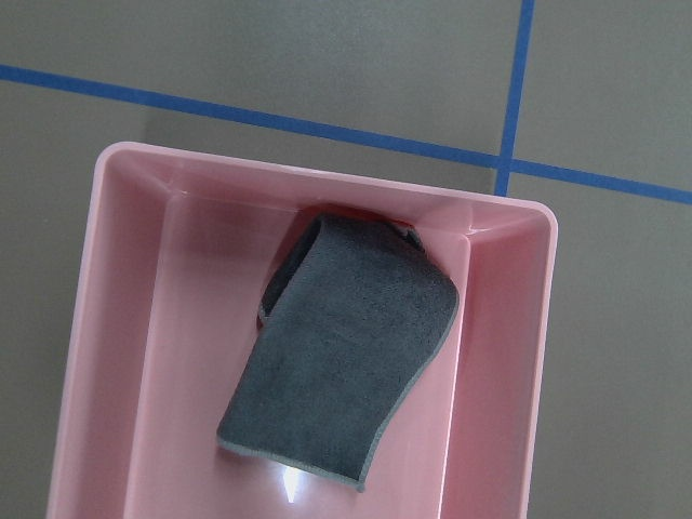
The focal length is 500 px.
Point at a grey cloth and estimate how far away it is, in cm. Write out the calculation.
Pixel: (359, 310)
Edge pixels: (303, 469), (387, 223)
Span in the image = sqrt((387 - 303)^2 + (469 - 223)^2) = 260 px
True span ≈ 17.4 cm
Depth = focal length * true span / span in the image = 500 * 17.4 / 260 = 33.5 cm
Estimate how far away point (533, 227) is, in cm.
29.1
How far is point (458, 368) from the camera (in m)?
0.37
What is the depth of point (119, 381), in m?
0.30
